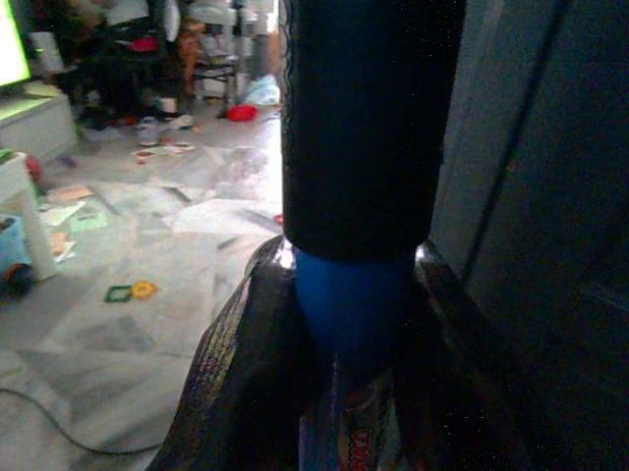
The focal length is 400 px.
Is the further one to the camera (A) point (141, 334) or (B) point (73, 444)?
(A) point (141, 334)

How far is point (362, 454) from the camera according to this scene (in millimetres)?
78

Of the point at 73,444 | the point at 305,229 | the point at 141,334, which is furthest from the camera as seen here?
the point at 141,334

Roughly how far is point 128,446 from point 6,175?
74.4cm

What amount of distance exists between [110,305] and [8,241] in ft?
1.151

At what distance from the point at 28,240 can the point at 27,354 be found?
340 mm

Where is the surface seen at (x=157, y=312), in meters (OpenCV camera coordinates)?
(-0.440, 0.221, 1.108)

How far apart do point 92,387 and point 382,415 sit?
1.034 m

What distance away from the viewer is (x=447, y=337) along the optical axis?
0.061 meters

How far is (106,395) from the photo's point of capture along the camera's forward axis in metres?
0.896

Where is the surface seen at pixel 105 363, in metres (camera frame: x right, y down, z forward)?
(-0.508, 0.316, 0.960)

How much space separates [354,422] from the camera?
0.075 m

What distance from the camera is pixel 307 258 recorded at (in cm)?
6.2

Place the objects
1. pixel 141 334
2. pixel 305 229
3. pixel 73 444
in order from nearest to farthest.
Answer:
pixel 305 229 < pixel 73 444 < pixel 141 334

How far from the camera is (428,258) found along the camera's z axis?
0.234 ft

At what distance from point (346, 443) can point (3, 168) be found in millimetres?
1247

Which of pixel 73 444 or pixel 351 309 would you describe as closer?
pixel 351 309

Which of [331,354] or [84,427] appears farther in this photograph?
[84,427]

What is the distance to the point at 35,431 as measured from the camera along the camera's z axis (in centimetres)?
83.0

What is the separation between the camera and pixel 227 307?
6.9cm

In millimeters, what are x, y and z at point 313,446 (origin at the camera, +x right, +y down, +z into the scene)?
(-1, 43, 80)

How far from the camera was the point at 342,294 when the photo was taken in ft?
0.200
